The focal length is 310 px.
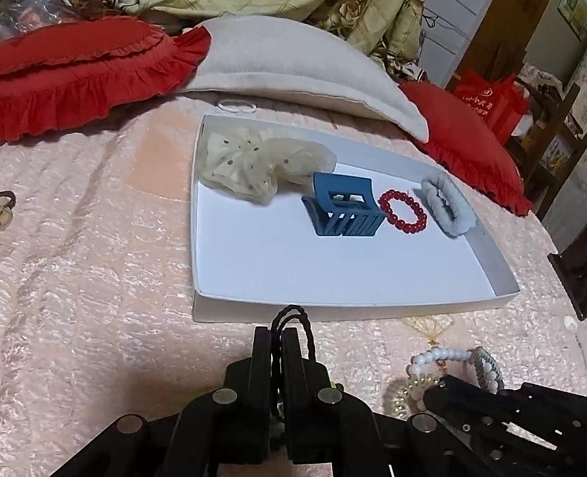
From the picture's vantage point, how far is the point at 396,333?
0.716 feet

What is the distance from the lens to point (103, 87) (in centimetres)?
23.7

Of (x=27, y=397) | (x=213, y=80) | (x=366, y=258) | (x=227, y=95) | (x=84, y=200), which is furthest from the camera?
(x=227, y=95)

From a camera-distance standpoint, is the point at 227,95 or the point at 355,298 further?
the point at 227,95

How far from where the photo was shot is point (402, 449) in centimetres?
6.0

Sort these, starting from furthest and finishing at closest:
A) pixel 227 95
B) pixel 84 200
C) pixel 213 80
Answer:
pixel 227 95 → pixel 213 80 → pixel 84 200

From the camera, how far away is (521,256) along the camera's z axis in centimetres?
41.1

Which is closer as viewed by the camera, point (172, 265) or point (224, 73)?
point (172, 265)

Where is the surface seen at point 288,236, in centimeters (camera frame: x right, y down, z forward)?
(-0.4, -0.1, 24.5)

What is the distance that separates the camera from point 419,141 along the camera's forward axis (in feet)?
1.610

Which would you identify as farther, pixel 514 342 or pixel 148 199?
pixel 514 342

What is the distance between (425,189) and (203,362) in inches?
12.79

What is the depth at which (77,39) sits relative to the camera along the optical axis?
24.1cm

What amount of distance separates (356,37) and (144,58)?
32.50 inches

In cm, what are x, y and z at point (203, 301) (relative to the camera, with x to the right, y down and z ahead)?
(-4.8, 3.3, 15.5)

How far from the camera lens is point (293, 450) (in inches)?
2.45

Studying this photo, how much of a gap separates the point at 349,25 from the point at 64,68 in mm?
883

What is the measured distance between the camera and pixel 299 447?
0.203 ft

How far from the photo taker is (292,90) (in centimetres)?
37.9

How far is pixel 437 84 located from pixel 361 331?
140.1 cm

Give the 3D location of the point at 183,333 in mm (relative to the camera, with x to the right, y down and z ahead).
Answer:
(-65, 55, 165)

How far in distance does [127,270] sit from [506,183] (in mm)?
656

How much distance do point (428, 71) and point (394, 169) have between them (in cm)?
110.0
